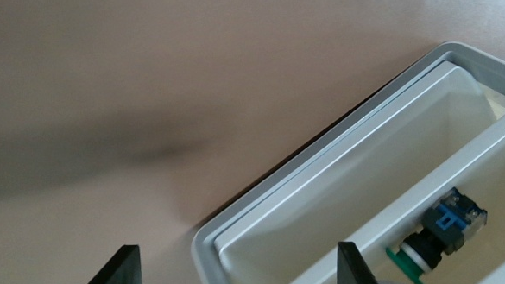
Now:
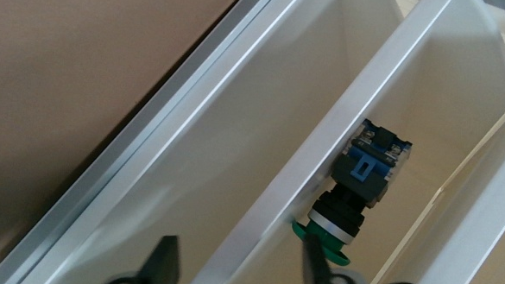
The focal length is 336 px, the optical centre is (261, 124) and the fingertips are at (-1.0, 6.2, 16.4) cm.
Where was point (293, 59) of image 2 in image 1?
[406, 134]
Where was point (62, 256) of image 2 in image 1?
[241, 229]
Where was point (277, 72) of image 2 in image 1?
[393, 141]
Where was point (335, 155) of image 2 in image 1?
[426, 208]
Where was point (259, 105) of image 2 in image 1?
[375, 161]
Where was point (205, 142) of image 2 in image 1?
[334, 180]
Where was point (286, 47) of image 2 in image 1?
[403, 126]
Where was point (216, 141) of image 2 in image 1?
[341, 180]
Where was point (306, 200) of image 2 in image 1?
[398, 235]
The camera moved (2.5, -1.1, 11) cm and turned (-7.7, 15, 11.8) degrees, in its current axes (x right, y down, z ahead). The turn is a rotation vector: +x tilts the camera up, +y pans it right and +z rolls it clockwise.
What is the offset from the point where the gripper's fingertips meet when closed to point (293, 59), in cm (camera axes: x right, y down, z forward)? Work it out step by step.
In image 1: (406, 134)
Lens distortion: small, but there's too little parallax to triangulate reliably
Estimated depth: about 20.4 cm
Right of the camera = (x - centre x) * depth / focal length = (293 - 261) * 20.4 / 336 = 1.9 cm
Down from the camera = (y - centre y) * depth / focal length = (59 - 124) * 20.4 / 336 = -3.9 cm
From the fingertips = (right, down, depth) - fingertips = (1.9, -3.9, 20.4) - (-1.0, 6.2, 16.4) = (2.9, -10.1, 4.0) cm
Between the fingers? no
